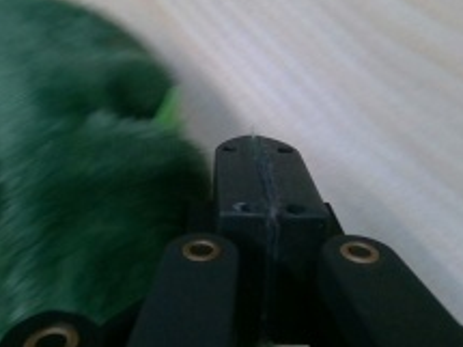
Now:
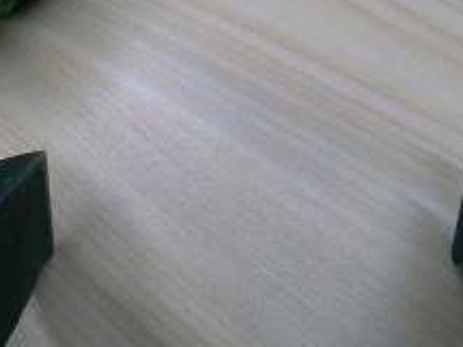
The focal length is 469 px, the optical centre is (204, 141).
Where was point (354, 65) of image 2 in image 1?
out of view
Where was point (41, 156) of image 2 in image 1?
on the gripper
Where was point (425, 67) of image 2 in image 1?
out of view
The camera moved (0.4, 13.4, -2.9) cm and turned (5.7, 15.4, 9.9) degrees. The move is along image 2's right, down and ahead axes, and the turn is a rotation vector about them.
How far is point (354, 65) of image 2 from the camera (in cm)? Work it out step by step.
Match in image 1: out of view, so can't triangulate
Estimated depth: about 12.4 cm
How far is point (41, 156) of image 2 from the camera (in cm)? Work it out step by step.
Match in image 1: it moves with the camera, so can't triangulate
Estimated depth: about 8.2 cm
